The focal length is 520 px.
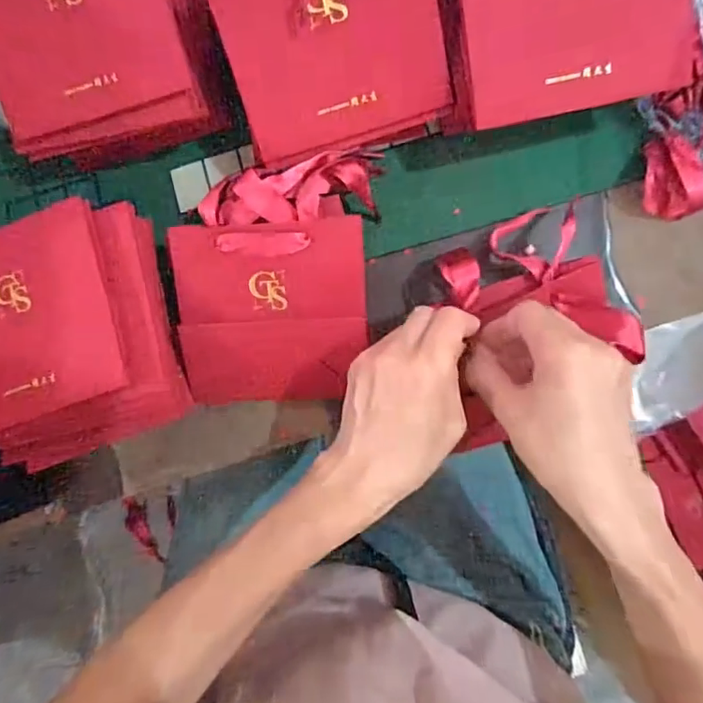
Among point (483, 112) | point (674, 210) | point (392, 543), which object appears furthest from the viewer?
point (392, 543)

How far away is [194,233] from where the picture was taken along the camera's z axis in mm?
352

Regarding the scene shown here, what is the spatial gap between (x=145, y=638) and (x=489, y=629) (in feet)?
0.830

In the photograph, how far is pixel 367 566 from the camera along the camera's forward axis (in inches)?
18.57

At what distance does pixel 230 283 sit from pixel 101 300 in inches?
3.51

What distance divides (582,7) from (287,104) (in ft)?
0.645

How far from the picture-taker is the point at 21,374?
1.131 ft

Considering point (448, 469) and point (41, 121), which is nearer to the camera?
point (41, 121)

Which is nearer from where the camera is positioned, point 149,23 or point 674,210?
point 149,23

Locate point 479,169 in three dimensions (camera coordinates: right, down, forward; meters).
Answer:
(0.102, -0.149, 0.414)

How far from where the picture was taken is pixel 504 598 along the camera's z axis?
0.461 metres

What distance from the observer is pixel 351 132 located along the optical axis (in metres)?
0.356

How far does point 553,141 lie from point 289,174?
20.9 cm

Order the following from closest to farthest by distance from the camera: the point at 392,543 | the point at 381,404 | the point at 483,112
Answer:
the point at 381,404
the point at 483,112
the point at 392,543

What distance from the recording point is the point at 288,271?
0.369m

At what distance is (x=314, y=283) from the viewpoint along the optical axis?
14.66 inches

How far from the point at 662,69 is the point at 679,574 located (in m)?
0.300

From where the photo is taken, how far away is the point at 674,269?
0.403 metres

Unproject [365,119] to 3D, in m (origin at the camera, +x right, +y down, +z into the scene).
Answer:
(0.009, -0.166, 0.353)

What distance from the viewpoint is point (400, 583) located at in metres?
0.459

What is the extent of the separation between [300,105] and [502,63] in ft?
0.447

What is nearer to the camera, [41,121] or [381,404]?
[381,404]

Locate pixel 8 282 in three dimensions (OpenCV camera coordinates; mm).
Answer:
(-242, -49, 343)
